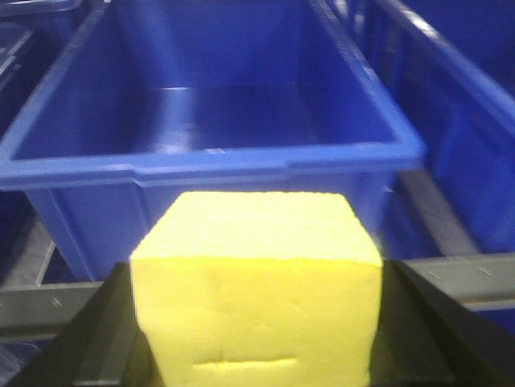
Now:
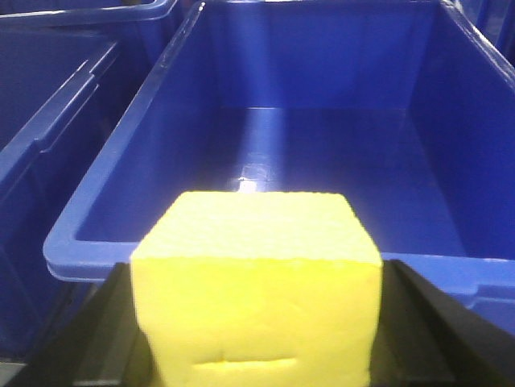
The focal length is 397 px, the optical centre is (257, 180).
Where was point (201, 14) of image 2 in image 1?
[109, 6]
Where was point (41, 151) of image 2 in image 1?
out of view
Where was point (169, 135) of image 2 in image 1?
[86, 103]
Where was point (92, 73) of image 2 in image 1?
[12, 55]
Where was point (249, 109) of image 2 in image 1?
[163, 89]
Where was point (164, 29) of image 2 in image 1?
[76, 19]
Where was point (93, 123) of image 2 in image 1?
[17, 98]
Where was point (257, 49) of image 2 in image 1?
[163, 36]
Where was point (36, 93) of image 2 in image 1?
out of view
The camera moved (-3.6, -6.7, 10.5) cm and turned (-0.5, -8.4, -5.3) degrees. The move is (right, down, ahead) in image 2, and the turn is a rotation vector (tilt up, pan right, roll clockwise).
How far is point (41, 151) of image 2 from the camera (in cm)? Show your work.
In image 1: out of view, so can't triangulate
Depth ≈ 32.7 cm
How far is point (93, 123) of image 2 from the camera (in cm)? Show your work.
In image 1: (17, 98)
Lens distortion: small
Corrected for the turn = (17, 98) rotated by (0.5, 8.4, 5.3) degrees = (98, 83)
Parallax in y = 83 - 123 = -40 px
Pixels from centre = 83 - 180 = -97 px
Depth = (focal length × move down - pixels from centre × move ahead) / parallax = (397 × (-6.7) - (-97) × 10.5) / (-40) = (-2659.9 - (-1018.5)) / (-40) = -1641.4 / (-40) = 41.0 cm
